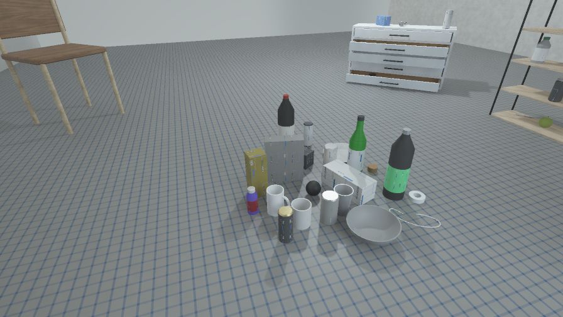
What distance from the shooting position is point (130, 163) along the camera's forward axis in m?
1.548

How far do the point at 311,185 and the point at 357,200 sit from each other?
0.198 metres

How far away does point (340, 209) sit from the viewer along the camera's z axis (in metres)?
1.154

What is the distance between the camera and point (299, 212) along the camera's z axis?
1071mm

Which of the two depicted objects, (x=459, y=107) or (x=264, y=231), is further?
(x=459, y=107)

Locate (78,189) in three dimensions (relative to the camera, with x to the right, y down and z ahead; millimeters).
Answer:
(-933, 143, 1356)

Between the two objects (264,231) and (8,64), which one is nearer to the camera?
(264,231)

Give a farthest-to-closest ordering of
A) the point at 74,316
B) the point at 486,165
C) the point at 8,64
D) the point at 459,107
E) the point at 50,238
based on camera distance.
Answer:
1. the point at 459,107
2. the point at 8,64
3. the point at 486,165
4. the point at 50,238
5. the point at 74,316

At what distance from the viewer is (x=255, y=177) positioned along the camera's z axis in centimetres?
122.7

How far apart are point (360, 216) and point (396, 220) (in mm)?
127

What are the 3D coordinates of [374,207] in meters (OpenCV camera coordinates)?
(0.359, 0.190, 1.136)

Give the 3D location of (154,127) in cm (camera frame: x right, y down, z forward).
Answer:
(-83.4, -20.0, 193.8)

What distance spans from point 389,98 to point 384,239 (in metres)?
1.603

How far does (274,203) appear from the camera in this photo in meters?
1.146

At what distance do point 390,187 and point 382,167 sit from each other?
26.3cm

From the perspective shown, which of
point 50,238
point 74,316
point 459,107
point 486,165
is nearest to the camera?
point 74,316

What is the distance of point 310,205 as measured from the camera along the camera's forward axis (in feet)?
3.612

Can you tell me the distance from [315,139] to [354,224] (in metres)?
0.742

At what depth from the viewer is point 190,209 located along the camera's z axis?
1223 mm

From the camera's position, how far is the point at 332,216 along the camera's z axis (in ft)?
3.630

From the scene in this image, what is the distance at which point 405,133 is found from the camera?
112.9 cm

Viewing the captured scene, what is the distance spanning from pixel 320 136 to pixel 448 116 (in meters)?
0.953
